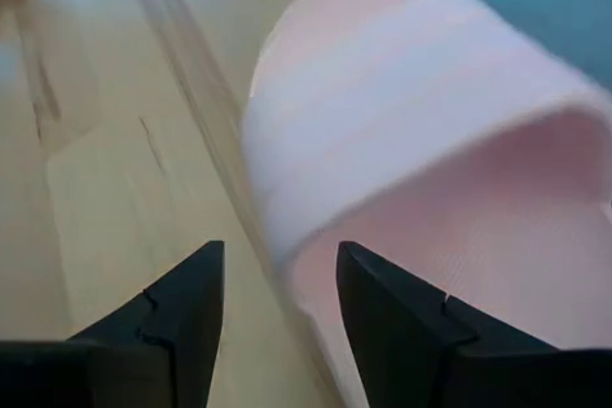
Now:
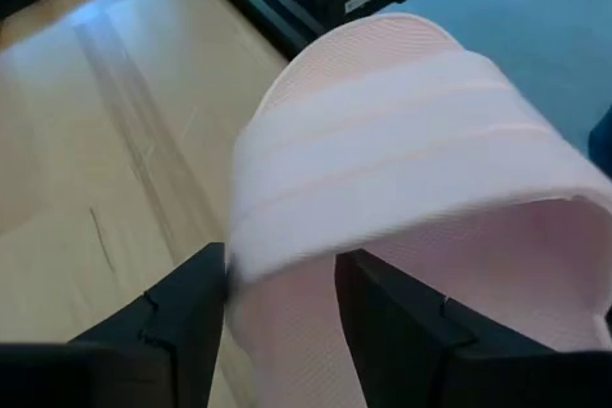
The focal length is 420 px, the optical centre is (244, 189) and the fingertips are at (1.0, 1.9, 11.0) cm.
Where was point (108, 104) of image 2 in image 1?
[153, 27]
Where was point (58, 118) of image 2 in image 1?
[110, 41]
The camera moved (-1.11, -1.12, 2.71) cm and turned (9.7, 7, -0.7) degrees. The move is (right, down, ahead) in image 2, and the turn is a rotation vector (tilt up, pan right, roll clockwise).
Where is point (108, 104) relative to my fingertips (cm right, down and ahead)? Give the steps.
In image 1: (153, 27)
Lens distortion: small
Without the rotation = (153, 27) rotated by (-9.7, -7, 0.7) degrees = (105, 99)
Disparity in y = 99 - 104 = -5 px, too small to triangulate
Estimated depth ≈ 28.9 cm
Right of the camera ≈ -9.5 cm
Down from the camera ≈ -5.9 cm
Offset = (right, down, depth) - fingertips = (-9.5, -5.9, 28.9) - (1.0, 1.9, 11.0) = (-10.5, -7.8, 17.9) cm
Between the fingers? no
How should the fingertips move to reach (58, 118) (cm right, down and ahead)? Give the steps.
In image 1: (110, 41)
Lens distortion: small
Without the rotation = (110, 41) rotated by (-9.7, -7, 0.7) degrees = (60, 110)
Disparity in y = 110 - 118 = -8 px, too small to triangulate
Estimated depth ≈ 29.3 cm
Right of the camera = (x - centre x) * depth / focal length = (58 - 244) * 29.3 / 420 = -13.0 cm
Down from the camera = (y - centre y) * depth / focal length = (118 - 189) * 29.3 / 420 = -5.0 cm
Offset = (right, down, depth) - fingertips = (-13.0, -5.0, 29.3) - (1.0, 1.9, 11.0) = (-14.0, -6.9, 18.3) cm
Between the fingers? no
